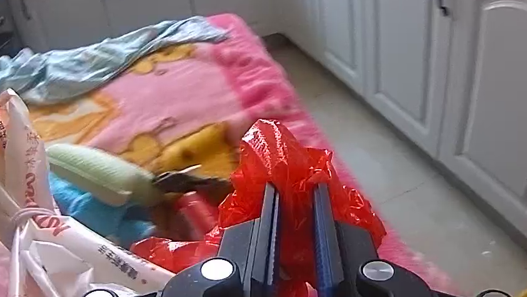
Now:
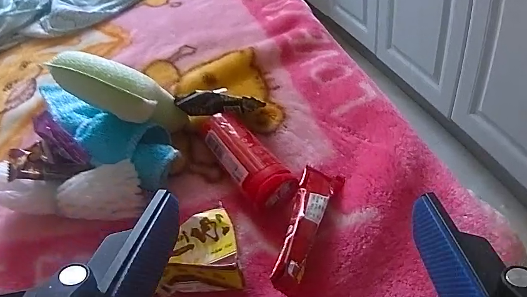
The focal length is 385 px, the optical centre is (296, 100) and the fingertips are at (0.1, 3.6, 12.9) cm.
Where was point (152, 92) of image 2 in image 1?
[129, 181]
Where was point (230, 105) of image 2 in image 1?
[199, 184]
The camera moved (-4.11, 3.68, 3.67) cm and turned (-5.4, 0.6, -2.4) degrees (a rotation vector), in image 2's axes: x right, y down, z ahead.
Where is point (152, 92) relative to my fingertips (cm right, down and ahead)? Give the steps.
In image 1: (129, 181)
Lens distortion: too large to triangulate
Depth ≈ 23.0 cm
Right of the camera ≈ -9.0 cm
Down from the camera ≈ -0.5 cm
Offset = (right, down, depth) − fingertips = (-9.0, -0.5, 23.0) − (0.1, 3.6, 12.9) = (-9.1, -4.1, 10.1) cm
Between the fingers? no
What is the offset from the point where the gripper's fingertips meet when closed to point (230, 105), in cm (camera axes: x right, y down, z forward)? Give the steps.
In image 1: (199, 184)
Lens distortion: too large to triangulate
Depth ≈ 30.7 cm
Right of the camera = (x − centre x) × depth ÷ focal length = (230 − 296) × 30.7 ÷ 385 = -5.3 cm
Down from the camera = (y − centre y) × depth ÷ focal length = (105 − 100) × 30.7 ÷ 385 = 0.4 cm
Offset = (right, down, depth) − fingertips = (-5.3, 0.4, 30.7) − (0.1, 3.6, 12.9) = (-5.4, -3.2, 17.8) cm
Between the fingers? no
